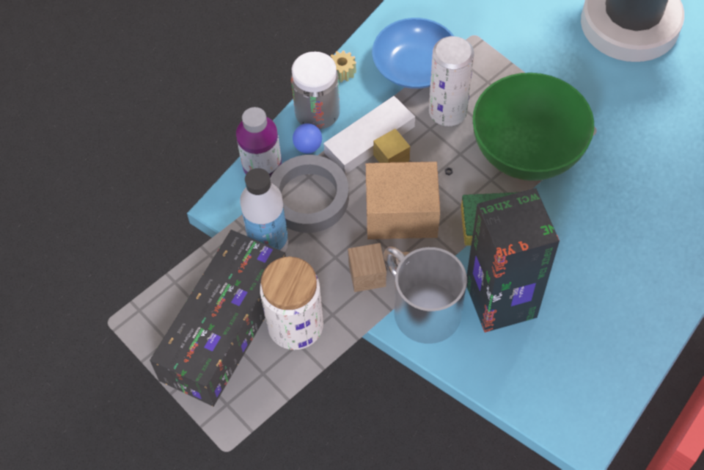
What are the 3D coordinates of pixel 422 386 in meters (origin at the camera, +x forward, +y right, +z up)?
(2.076, 0.133, -0.284)

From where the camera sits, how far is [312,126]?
4.850 feet

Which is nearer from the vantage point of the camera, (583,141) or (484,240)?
(484,240)

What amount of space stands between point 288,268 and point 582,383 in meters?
0.381

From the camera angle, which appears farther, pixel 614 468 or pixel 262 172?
pixel 614 468

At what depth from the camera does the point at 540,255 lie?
4.005 feet

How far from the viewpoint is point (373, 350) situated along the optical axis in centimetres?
211.4

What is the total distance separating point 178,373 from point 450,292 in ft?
1.161

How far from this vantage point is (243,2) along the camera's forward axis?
2.549 m

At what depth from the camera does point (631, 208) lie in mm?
1449

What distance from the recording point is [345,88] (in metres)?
1.555

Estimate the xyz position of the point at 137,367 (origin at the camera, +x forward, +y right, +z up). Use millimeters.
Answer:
(2107, -408, -252)

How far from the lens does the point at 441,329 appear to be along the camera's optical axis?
52.30 inches

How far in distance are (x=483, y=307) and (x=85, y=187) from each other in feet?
4.018

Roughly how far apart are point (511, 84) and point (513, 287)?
33.8 centimetres

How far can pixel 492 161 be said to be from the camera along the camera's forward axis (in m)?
1.422
